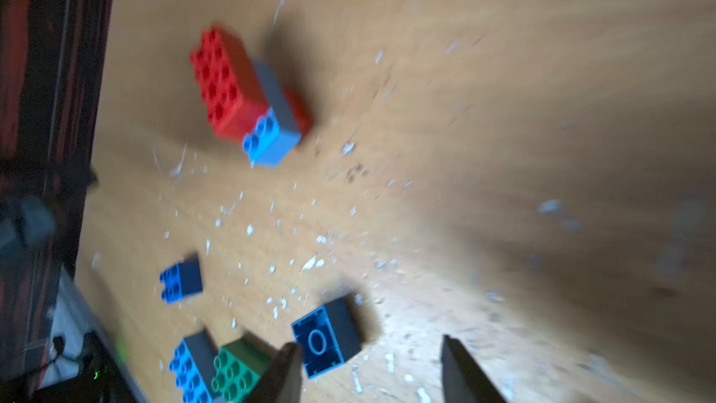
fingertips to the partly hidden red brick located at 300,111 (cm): 15.7
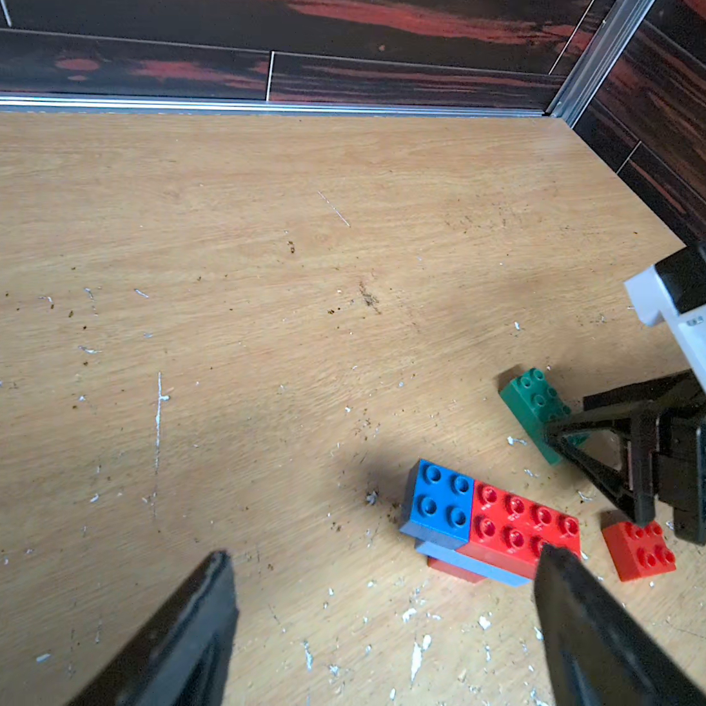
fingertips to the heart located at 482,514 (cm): 14.7
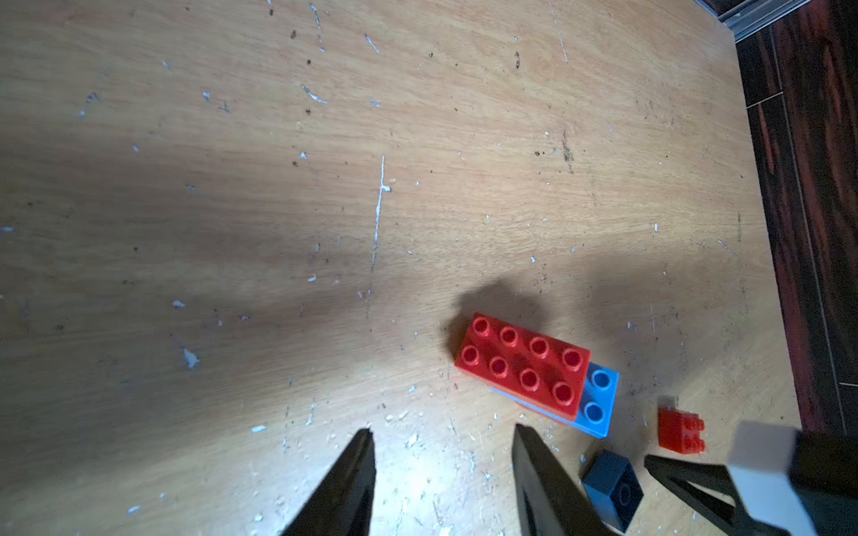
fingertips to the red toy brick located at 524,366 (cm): 7.5
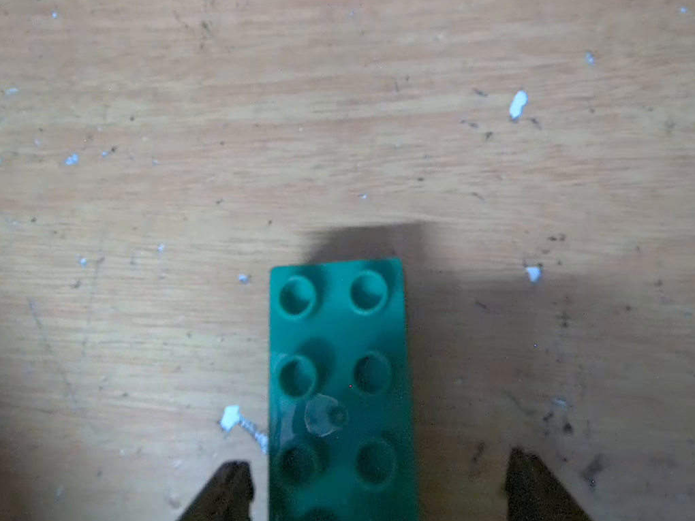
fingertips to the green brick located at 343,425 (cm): 1.6
